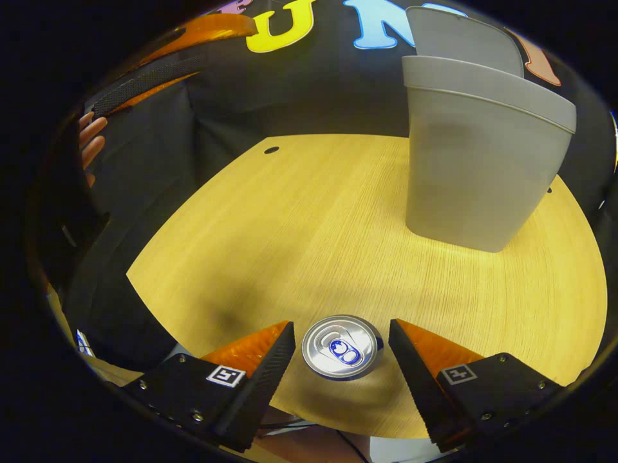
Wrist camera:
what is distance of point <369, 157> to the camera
~46.7 centimeters.
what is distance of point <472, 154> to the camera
~14.4 centimeters.
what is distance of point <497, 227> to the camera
~19.2 centimeters.
